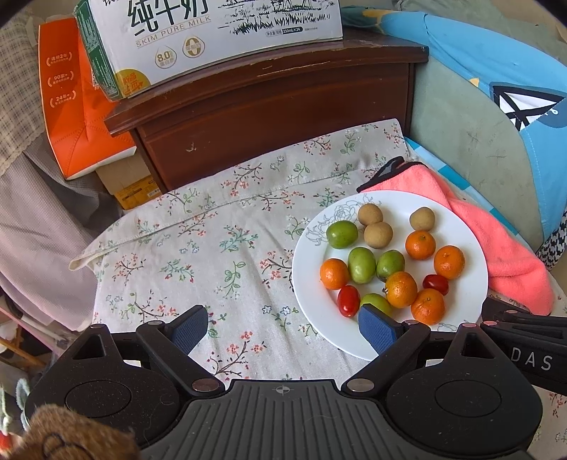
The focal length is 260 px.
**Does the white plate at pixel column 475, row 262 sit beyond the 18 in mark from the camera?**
No

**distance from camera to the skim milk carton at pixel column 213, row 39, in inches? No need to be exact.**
About 11 in

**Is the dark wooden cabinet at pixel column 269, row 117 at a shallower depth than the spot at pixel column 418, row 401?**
No

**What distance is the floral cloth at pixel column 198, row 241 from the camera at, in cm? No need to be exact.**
About 33 cm

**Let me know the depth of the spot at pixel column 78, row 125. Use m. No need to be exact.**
About 0.32 m

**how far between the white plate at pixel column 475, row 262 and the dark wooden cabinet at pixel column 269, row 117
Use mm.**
About 314 mm

